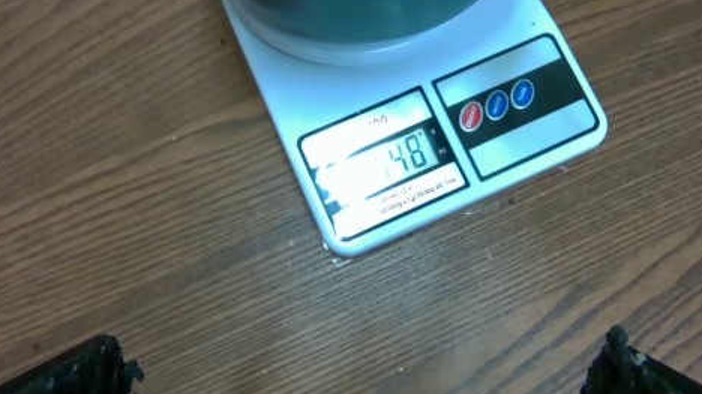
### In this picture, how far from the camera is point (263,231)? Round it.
0.25 m

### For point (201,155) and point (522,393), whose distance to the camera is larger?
Point (201,155)

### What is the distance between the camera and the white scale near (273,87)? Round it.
0.24 m

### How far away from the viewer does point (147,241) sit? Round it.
0.25 m

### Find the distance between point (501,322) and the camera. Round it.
0.23 m

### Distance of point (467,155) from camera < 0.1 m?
No

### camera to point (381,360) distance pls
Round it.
0.23 m

